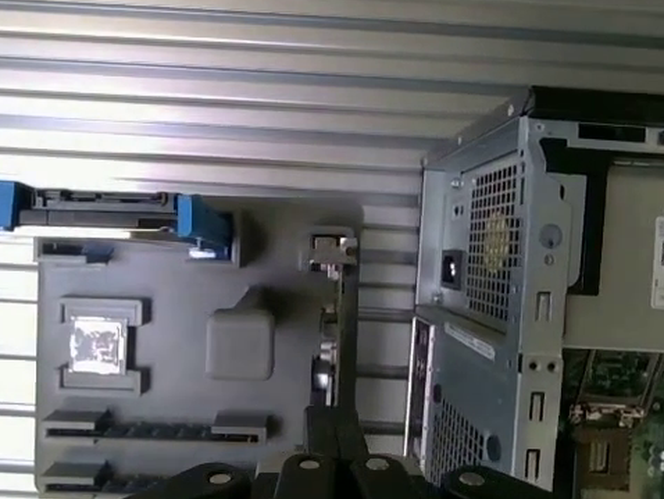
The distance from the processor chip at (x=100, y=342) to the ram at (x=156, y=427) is 6.8 cm.
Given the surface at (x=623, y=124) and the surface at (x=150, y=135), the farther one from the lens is the surface at (x=150, y=135).
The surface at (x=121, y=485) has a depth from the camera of 34.7 cm.
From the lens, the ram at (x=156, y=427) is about 35.7 cm away.
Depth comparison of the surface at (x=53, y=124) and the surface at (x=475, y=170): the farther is the surface at (x=53, y=124).
